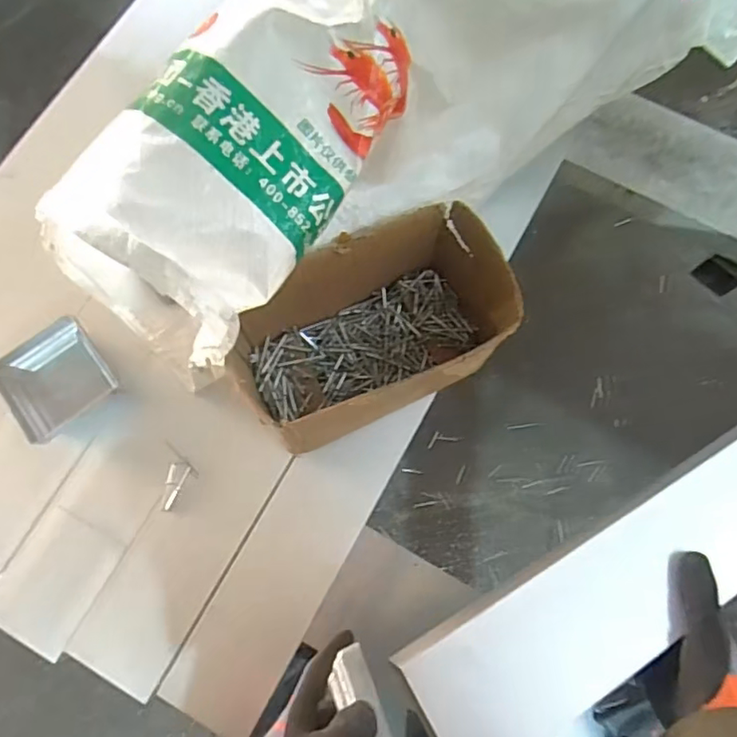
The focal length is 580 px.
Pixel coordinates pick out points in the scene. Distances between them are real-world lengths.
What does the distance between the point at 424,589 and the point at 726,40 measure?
2.450 ft

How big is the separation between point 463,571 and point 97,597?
84.4cm

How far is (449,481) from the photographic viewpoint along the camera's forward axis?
4.309ft

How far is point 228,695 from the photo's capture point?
56.0 cm

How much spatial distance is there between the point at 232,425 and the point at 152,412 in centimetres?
8.6

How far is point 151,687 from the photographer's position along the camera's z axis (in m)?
0.568

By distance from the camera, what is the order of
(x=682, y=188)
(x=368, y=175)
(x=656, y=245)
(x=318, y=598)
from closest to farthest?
(x=368, y=175)
(x=318, y=598)
(x=682, y=188)
(x=656, y=245)

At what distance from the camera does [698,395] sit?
143.6cm

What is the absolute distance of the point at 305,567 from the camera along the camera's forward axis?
59.6 cm

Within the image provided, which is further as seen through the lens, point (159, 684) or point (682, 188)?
point (682, 188)

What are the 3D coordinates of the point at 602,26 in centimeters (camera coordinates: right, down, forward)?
(21.2, -30.9, 52.8)

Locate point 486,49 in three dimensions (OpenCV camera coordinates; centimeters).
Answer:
(10.2, -27.6, 50.4)

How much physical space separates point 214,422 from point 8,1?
156.1 cm

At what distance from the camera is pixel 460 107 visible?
1.736 ft

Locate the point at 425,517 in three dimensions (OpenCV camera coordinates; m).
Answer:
(0.128, 0.335, 1.315)

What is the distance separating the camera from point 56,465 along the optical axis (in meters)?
0.618

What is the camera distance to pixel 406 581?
736 millimetres

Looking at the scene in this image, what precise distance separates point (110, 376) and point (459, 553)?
888mm

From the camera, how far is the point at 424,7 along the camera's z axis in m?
0.442

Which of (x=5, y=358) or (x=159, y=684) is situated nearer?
(x=159, y=684)

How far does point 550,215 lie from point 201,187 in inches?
47.49

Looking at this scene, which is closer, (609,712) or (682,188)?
(609,712)

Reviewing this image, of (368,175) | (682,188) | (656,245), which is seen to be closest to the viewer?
(368,175)
